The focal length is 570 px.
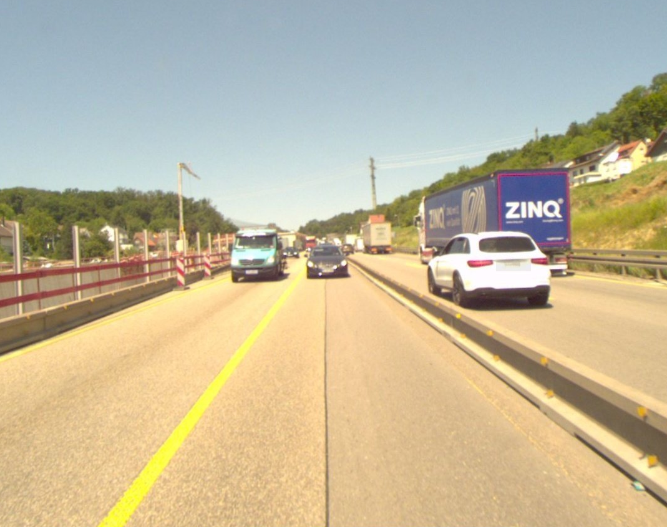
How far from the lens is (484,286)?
10.5 metres

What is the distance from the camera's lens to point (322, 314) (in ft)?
42.8

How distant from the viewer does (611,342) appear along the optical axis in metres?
8.73

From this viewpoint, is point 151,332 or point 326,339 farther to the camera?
point 151,332

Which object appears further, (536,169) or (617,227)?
(617,227)

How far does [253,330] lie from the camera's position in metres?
11.0

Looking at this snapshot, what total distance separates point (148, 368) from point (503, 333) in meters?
5.77

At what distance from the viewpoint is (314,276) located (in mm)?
26748

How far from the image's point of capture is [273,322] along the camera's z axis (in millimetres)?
12051

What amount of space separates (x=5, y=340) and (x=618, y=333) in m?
9.89

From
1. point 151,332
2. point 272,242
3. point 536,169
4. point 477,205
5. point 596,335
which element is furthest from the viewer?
point 272,242

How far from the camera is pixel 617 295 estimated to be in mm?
15017

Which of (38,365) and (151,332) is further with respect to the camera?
(151,332)

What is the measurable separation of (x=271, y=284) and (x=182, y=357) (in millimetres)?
14700

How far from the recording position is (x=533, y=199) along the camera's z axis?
61.9ft

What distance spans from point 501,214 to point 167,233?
89.6 feet

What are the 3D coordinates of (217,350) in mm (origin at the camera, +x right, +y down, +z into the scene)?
(-1884, 1387, 9136)

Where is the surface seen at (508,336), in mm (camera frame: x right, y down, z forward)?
(2858, 1186, 9436)

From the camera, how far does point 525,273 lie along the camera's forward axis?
1033 centimetres

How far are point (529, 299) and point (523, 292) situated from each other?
15cm

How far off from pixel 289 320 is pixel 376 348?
3913 millimetres

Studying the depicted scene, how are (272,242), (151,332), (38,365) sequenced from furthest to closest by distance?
(272,242) → (151,332) → (38,365)

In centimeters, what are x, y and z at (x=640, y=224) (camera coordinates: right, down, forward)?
(1503, -193, 2828)
